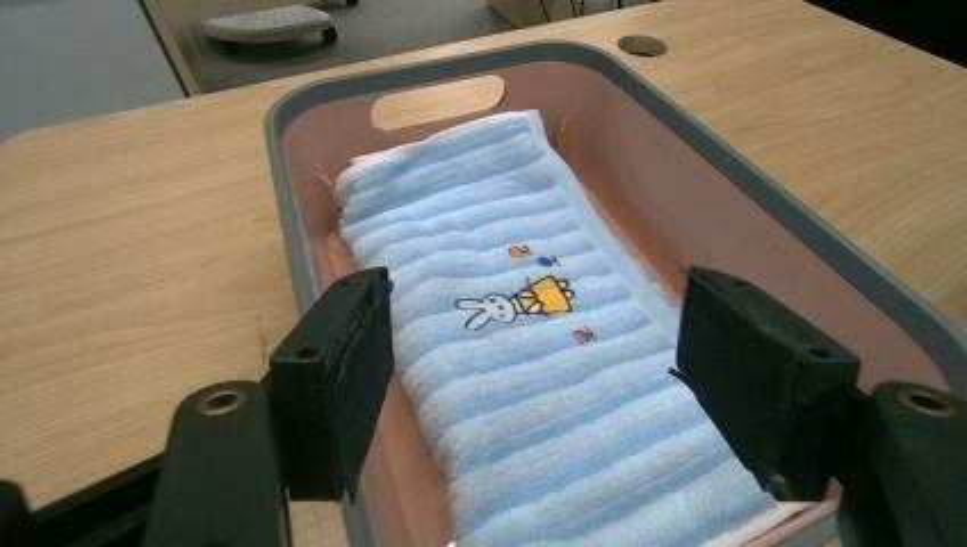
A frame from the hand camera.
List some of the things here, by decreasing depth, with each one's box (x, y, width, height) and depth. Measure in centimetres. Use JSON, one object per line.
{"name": "white chair base", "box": [198, 5, 140, 47], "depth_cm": 163.0}
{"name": "pink plastic tray", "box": [267, 43, 700, 502], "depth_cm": 25.8}
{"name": "blue striped towel", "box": [335, 112, 463, 435], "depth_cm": 22.3}

